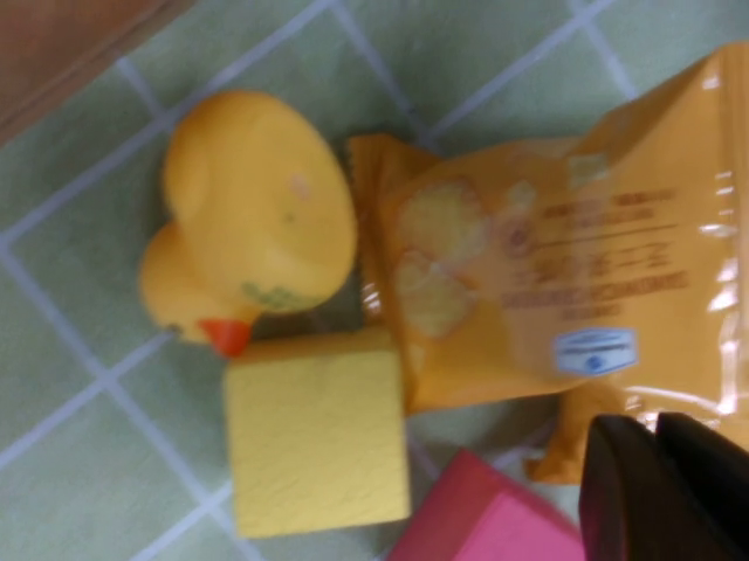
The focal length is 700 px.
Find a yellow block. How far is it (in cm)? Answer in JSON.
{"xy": [316, 438], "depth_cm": 15.1}
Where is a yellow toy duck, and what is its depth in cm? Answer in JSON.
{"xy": [252, 222], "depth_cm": 14.2}
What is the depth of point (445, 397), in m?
0.17
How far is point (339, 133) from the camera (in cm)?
18.3
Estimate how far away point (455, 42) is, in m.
0.19
